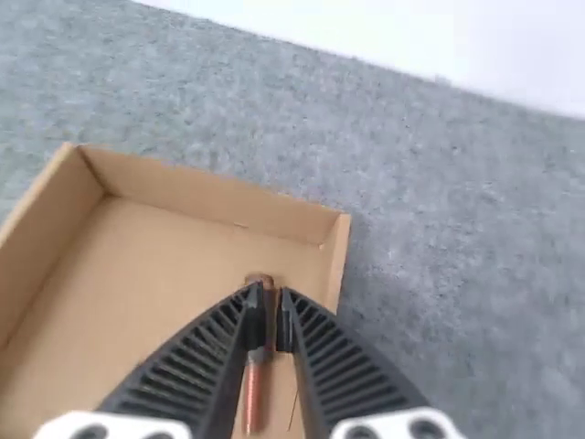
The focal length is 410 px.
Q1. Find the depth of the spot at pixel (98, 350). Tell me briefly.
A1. Roughly 0.20 meters from the viewpoint.

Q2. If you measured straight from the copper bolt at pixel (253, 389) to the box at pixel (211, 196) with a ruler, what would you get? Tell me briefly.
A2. 0.10 meters or so.

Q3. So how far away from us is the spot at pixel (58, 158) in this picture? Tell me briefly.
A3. 0.21 meters.

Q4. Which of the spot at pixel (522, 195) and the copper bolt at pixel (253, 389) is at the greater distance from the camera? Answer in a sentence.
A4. It would be the spot at pixel (522, 195).

